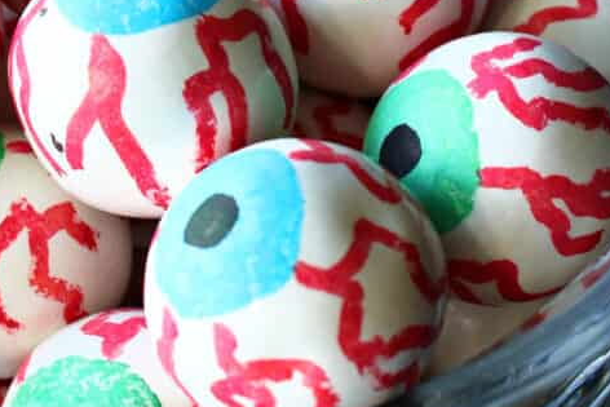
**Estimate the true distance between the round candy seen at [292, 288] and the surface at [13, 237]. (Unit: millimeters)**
They're about 35 mm apart.

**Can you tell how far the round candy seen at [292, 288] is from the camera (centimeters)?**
18.9 cm or so.

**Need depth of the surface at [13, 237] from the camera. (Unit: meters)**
Depth: 0.213 m.

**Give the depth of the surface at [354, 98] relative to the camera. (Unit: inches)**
Close to 9.1 in.

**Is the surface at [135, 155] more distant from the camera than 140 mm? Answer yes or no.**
Yes

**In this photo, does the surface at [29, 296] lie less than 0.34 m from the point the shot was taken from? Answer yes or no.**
Yes

